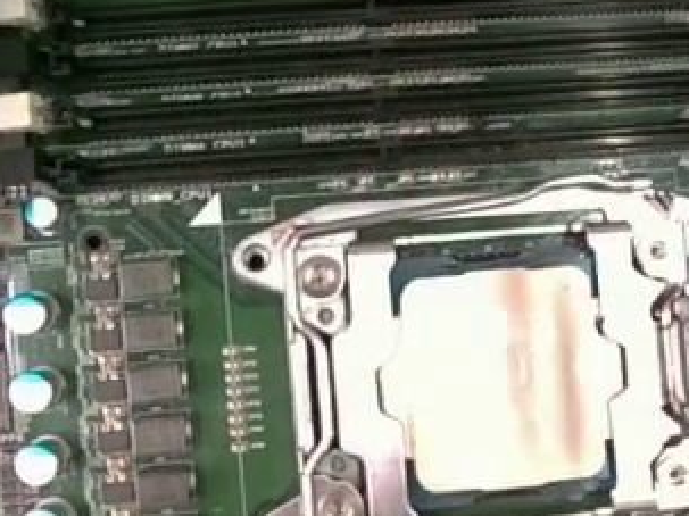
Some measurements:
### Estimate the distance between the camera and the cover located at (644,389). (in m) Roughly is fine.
Depth: 0.18 meters.

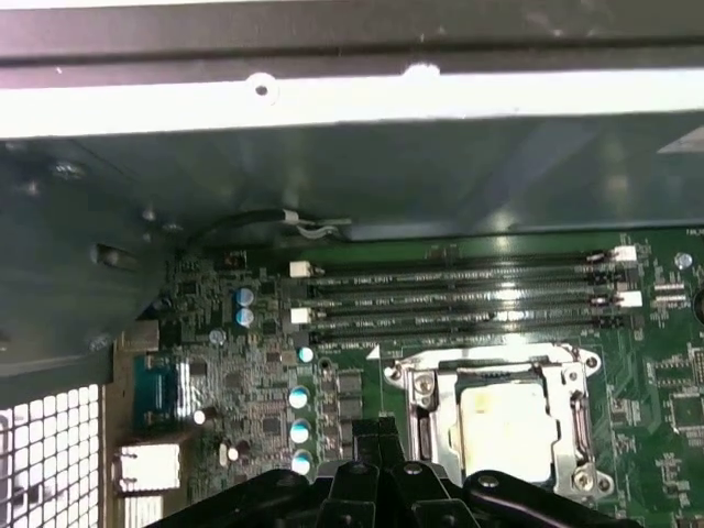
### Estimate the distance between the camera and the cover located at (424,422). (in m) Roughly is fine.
Depth: 0.20 meters.

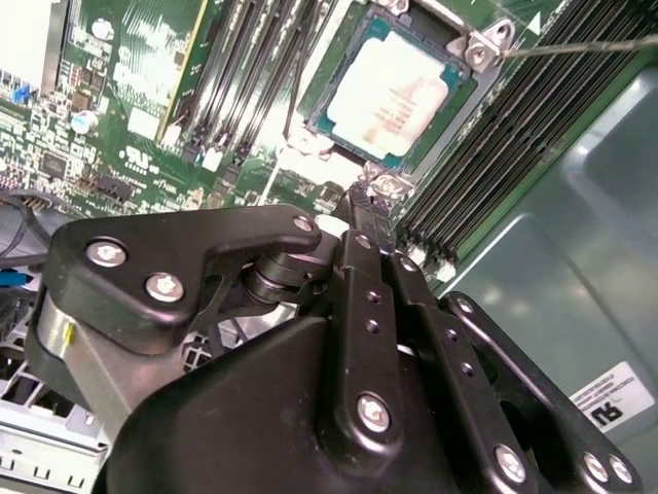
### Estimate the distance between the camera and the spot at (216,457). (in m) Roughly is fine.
Depth: 0.05 meters.

